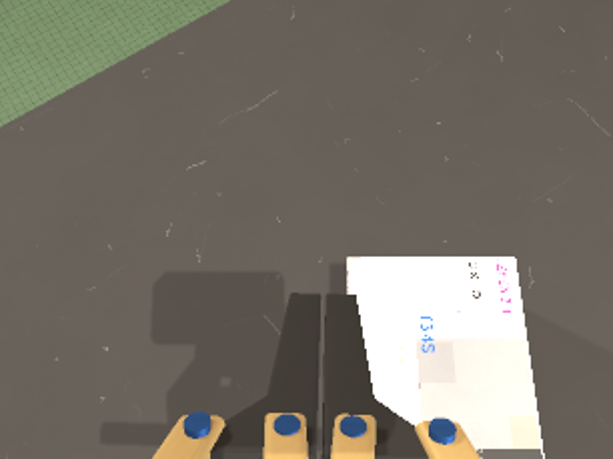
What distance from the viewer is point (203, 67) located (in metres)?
0.473

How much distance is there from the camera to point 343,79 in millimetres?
463

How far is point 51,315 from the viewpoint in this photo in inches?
16.14

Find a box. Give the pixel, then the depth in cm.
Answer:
(453,351), 31.6 cm

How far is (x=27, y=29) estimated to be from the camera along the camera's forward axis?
1313 mm

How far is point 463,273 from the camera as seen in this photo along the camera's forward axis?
330 mm

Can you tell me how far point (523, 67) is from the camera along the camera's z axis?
458 mm

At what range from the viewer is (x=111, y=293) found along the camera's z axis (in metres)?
0.413
